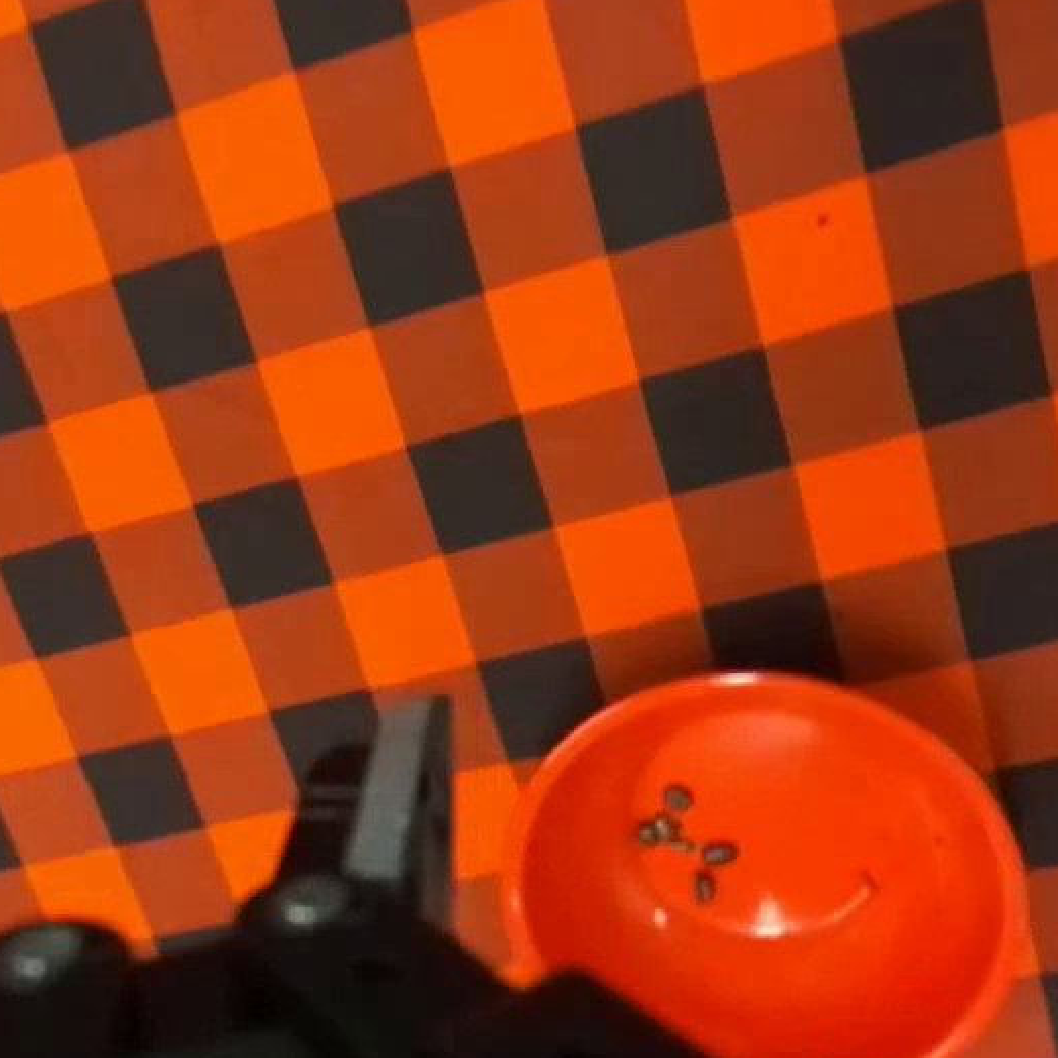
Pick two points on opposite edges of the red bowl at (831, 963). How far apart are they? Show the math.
Actual span: about 15.9 cm
Opposite edges: (554, 751), (1001, 998)
Span in the image = sqrt((1001 - 554)^2 + (998 - 751)^2) = 511 px
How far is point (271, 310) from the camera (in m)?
0.49
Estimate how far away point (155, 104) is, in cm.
47.0
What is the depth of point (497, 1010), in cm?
9.6
